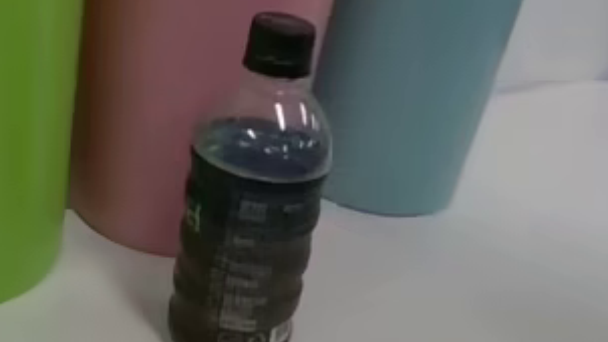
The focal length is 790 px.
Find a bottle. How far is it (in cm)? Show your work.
Position in the image: (248, 222)
Edge pixels: (189, 180), (319, 206)
Span in the image = √((319 − 189)² + (206 − 180)²) = 133 px
Real span ≈ 6.4 cm
Distance from the camera = focal length × real span / span in the image = 790 × 6.4 / 133 = 38.0 cm
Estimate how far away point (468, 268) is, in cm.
55.7
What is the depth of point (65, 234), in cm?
51.6
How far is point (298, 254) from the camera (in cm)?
39.2
